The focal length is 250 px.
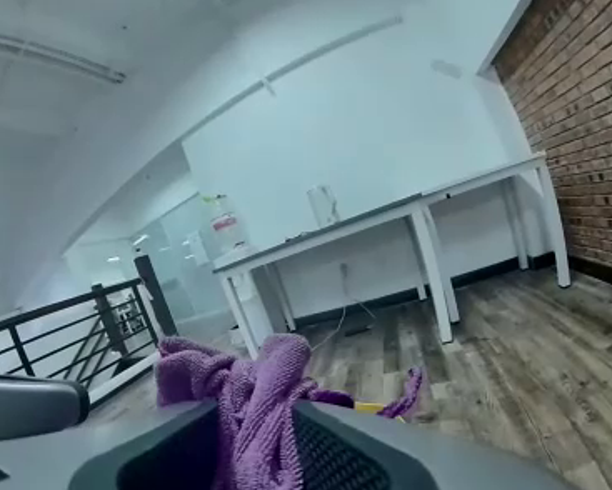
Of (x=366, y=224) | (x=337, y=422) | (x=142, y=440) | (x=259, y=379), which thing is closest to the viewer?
(x=142, y=440)

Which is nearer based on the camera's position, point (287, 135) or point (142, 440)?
point (142, 440)

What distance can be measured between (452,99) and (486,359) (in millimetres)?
1726

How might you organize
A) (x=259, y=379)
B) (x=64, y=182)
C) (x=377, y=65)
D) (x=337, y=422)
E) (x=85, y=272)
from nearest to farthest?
(x=337, y=422)
(x=259, y=379)
(x=377, y=65)
(x=64, y=182)
(x=85, y=272)

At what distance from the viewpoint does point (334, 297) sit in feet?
6.883

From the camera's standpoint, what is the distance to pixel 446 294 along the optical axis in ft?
4.563

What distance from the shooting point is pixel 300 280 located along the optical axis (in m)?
2.148

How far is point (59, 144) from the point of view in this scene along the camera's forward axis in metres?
2.709

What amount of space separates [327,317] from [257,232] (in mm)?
949

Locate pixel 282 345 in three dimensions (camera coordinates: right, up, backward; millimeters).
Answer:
(-10, -48, -112)

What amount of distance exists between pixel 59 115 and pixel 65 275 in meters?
2.730

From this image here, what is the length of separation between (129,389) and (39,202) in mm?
4002

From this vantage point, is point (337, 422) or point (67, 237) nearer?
point (337, 422)

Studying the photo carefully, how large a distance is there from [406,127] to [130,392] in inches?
122.91

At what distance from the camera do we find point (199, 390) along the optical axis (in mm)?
91

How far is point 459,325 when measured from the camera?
1315mm

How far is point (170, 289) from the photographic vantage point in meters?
3.001

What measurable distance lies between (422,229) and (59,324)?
400.7 centimetres

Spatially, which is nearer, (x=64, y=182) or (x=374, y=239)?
(x=374, y=239)

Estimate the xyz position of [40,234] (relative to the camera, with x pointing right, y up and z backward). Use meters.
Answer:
(-4.770, 0.376, -3.078)

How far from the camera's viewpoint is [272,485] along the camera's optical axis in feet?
0.237

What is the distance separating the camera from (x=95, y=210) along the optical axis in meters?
2.661

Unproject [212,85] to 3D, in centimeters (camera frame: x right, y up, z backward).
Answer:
(-82.1, 154.5, -211.4)
